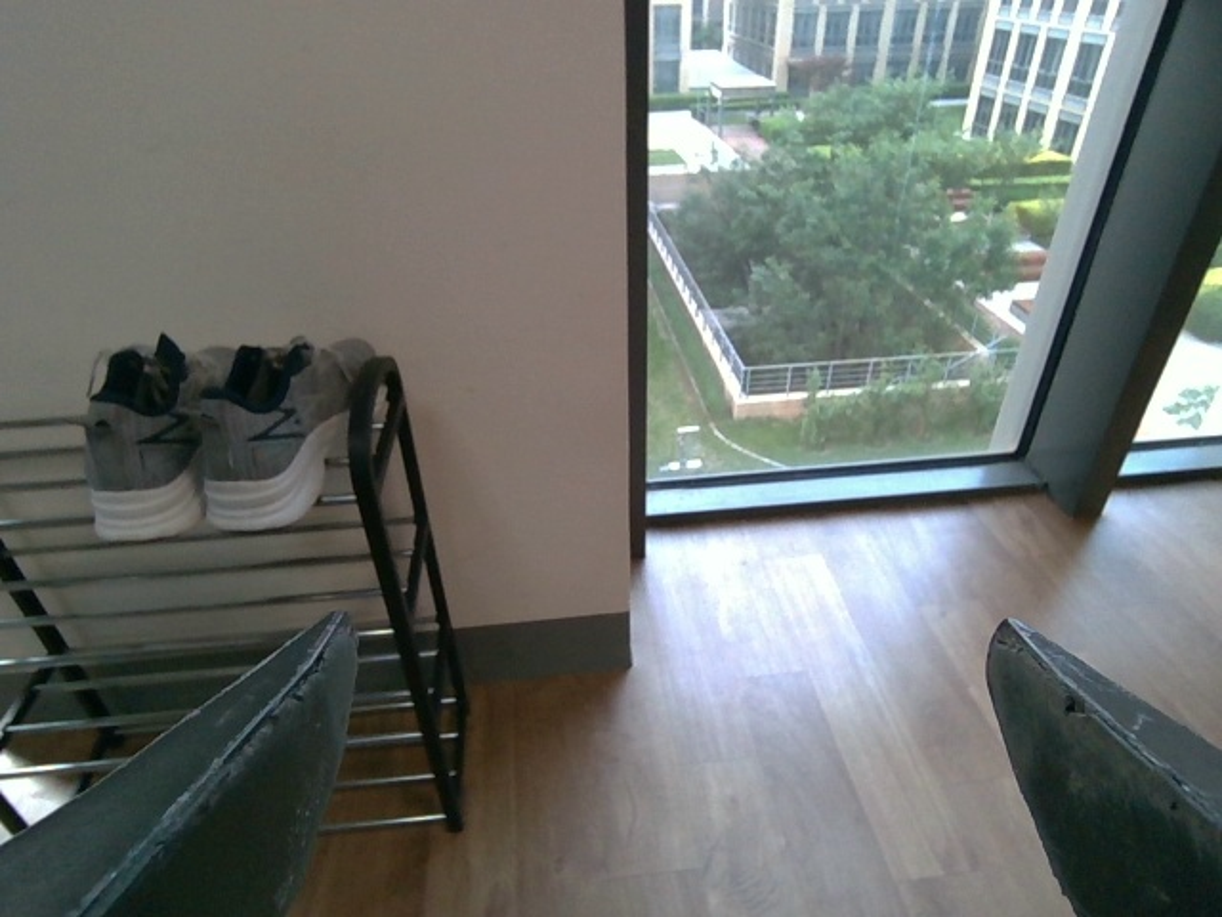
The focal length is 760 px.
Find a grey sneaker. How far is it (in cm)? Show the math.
Position in the image: (277, 415)
Edges: (232, 530), (300, 339)
Size in pixels = sqrt((300 - 232)**2 + (530 - 339)**2) = 203 px
Actual size ~ 15.8 cm
Depth = focal length * actual size / size in pixels = 760 * 15.8 / 203 = 59.2 cm
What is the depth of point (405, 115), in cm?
57.3
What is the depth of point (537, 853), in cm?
84.7
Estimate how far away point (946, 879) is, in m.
0.83
